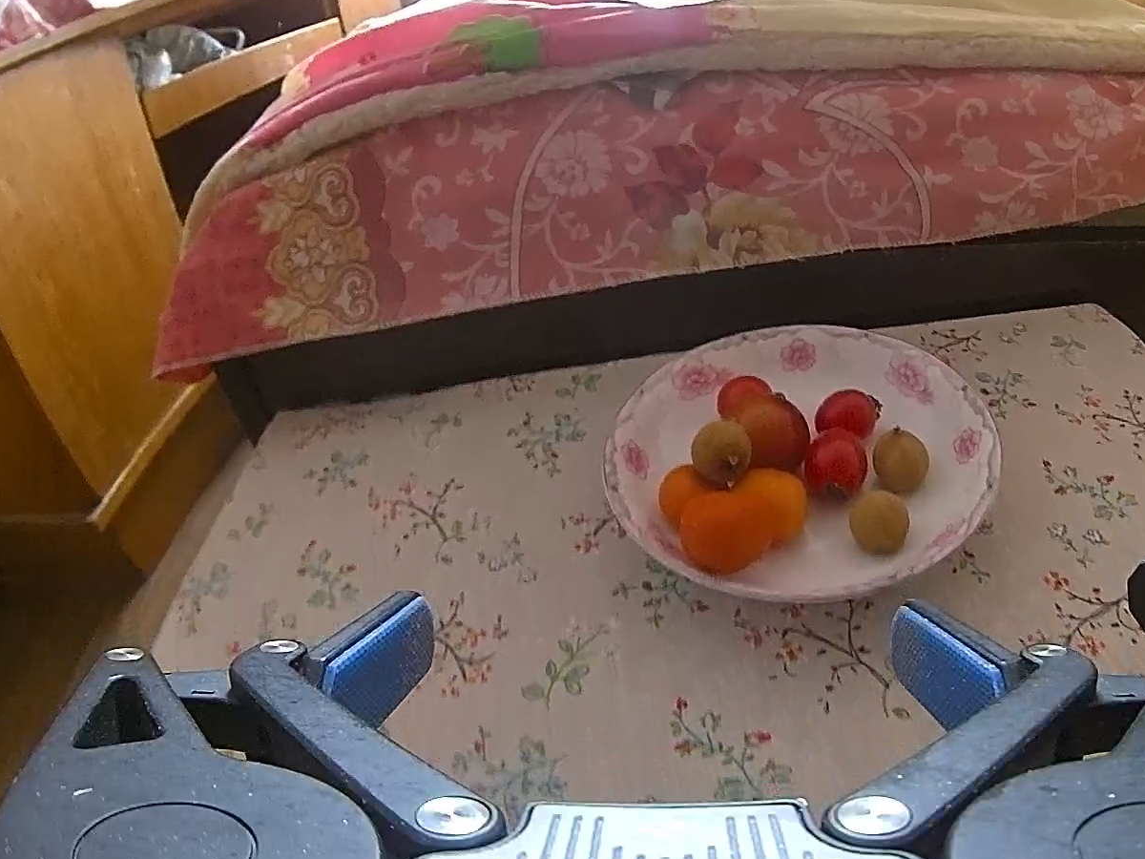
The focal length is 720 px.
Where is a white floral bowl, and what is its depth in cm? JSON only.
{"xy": [809, 362], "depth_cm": 38.4}
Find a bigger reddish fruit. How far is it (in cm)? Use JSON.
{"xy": [836, 470], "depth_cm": 30.9}
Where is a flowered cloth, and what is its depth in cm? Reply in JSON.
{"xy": [586, 672], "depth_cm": 28.0}
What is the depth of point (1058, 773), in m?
0.061
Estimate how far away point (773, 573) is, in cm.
29.0
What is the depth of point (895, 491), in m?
0.315
